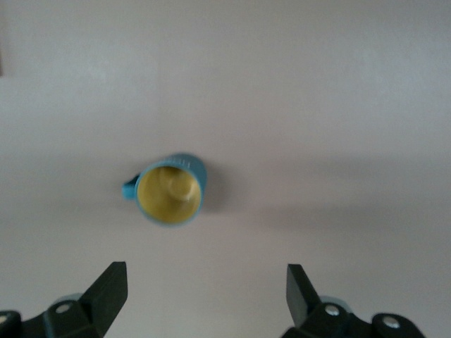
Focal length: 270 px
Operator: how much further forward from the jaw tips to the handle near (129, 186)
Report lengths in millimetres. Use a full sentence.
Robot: Looking down the gripper's axis, the fingertips are behind the handle near (129, 186) by 200 mm.
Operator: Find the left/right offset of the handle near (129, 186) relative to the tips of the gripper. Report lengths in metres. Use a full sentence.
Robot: Laterally, the handle near (129, 186) lies away from the gripper tips by 0.117 m to the left.
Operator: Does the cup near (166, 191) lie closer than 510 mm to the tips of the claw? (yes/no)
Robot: Yes.
